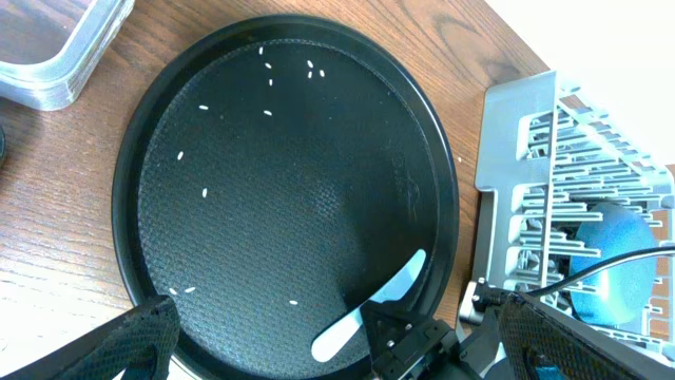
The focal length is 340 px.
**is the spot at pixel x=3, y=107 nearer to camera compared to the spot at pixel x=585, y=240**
Yes

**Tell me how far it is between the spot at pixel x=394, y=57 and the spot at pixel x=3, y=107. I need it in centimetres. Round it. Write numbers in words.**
Thirty-four centimetres

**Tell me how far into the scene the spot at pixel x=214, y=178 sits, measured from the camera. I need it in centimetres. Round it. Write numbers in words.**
Twenty-nine centimetres

